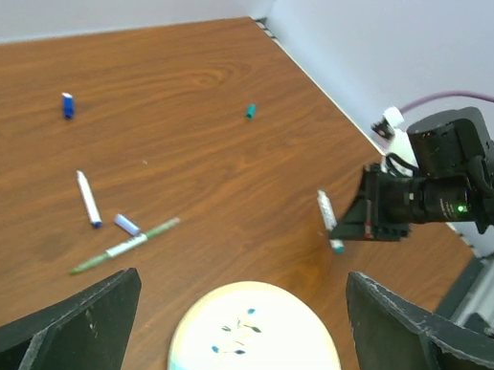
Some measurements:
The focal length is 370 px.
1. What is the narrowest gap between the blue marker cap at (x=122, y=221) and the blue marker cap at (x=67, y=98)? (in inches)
Approximately 7 inches.
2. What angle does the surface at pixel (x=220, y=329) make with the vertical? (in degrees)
Approximately 89 degrees.
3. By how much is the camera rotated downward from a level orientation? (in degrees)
Approximately 47 degrees.
